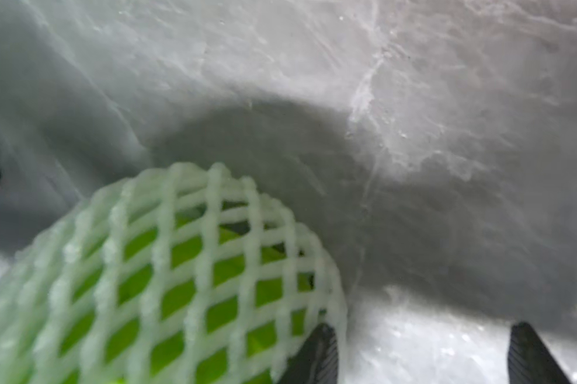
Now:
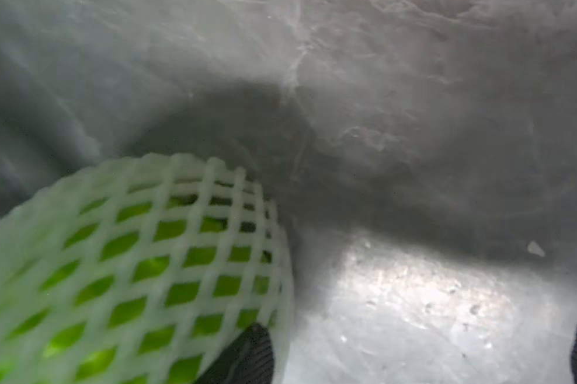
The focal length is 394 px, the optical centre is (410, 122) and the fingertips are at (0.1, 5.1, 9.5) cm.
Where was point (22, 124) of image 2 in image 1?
[76, 133]
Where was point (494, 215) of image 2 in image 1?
out of view
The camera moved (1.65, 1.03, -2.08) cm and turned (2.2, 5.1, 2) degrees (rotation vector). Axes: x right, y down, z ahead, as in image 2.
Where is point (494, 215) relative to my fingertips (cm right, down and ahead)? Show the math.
Same point in image 1: out of view, so can't triangulate
Depth ~ 13.0 cm
Right of the camera ~ 2.8 cm
Down from the camera ~ 2.9 cm
Offset = (right, down, depth) - fingertips = (2.8, 2.9, 13.0) - (0.1, 5.1, 9.5) = (2.7, -2.2, 3.5) cm
Between the fingers? no
